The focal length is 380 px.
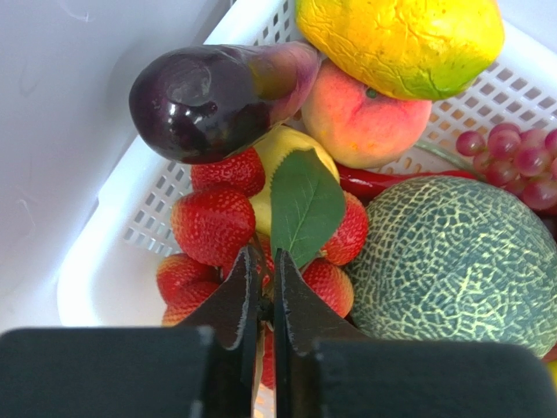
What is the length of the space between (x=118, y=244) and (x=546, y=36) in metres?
0.278

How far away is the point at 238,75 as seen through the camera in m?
0.147

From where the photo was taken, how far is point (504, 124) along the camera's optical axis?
250 millimetres

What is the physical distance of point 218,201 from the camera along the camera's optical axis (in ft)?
0.536

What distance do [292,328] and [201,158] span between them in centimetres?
9.2

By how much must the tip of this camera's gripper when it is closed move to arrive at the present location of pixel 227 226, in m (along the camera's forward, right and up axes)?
(0.012, -0.018, 0.013)

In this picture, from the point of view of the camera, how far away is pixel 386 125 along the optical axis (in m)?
0.225

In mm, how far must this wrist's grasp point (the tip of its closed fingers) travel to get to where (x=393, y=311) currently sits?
78

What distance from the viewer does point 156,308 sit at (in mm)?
211

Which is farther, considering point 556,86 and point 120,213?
point 556,86

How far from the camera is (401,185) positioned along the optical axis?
22.1 cm

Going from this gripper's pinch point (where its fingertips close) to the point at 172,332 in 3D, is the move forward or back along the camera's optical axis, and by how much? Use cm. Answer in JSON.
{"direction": "back", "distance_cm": 11.5}

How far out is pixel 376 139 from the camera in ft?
0.743

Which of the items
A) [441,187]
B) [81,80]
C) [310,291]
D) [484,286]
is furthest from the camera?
[441,187]

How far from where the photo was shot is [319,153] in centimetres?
23.3

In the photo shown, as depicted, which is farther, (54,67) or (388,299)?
(388,299)

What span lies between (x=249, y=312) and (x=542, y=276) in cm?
15.8

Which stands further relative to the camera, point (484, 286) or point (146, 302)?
point (146, 302)

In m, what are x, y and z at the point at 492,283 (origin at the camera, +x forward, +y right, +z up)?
(0.171, 0.097, -0.034)

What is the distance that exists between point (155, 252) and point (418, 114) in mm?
178

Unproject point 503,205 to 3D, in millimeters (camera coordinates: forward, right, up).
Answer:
(189, 112, 2)

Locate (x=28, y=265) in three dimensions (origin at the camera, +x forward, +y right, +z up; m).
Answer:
(0.142, -0.097, -0.022)

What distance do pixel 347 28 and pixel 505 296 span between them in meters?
0.148

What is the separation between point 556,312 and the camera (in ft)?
0.584

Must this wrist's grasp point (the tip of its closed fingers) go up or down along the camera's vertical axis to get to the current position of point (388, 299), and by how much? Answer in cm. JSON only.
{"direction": "down", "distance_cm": 2.5}

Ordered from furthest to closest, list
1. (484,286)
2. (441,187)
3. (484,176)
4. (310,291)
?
1. (484,176)
2. (441,187)
3. (484,286)
4. (310,291)

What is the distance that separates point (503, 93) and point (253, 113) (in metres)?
0.181
